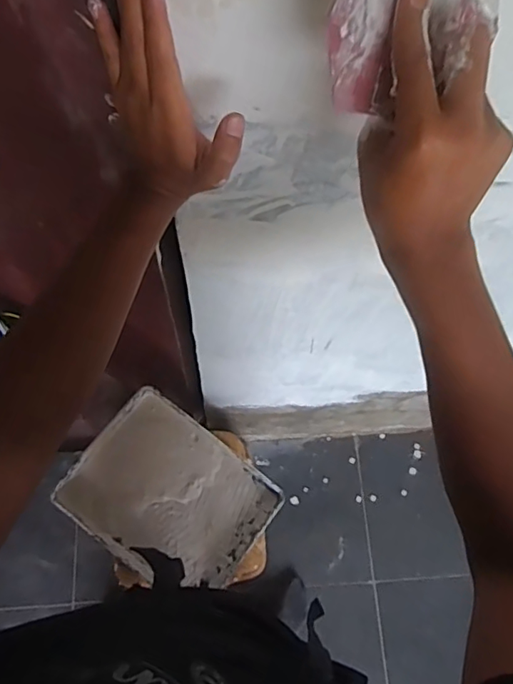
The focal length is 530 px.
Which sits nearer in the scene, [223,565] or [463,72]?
[463,72]

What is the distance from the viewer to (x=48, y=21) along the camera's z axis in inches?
14.94

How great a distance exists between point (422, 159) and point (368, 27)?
7.5cm

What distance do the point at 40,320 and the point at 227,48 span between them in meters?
0.232

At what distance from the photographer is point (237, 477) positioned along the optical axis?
103.3cm

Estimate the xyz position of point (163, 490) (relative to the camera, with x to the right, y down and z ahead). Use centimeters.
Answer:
(-17.9, 28.5, 101.7)

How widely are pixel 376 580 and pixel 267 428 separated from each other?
18.93 inches

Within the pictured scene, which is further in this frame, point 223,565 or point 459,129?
point 223,565

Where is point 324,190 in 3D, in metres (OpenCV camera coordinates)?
(0.063, -0.142, 0.500)

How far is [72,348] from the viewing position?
406mm

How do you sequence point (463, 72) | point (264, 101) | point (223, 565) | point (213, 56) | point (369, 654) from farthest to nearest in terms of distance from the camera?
1. point (369, 654)
2. point (223, 565)
3. point (264, 101)
4. point (213, 56)
5. point (463, 72)

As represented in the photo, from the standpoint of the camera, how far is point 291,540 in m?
1.424

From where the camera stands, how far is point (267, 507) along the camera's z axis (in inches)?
39.73

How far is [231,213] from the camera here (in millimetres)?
525

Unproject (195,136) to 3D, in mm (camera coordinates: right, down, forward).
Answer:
(-43, -144, 374)

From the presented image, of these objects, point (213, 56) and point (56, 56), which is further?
point (56, 56)

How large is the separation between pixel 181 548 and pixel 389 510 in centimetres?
68.5

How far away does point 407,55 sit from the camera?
277 mm

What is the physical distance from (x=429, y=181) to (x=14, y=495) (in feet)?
1.091

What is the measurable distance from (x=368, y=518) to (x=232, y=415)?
1.646ft

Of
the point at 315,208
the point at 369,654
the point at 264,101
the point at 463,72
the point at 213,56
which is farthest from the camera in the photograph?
the point at 369,654

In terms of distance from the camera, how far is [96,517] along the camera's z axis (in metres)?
0.975

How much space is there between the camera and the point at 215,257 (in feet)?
1.975
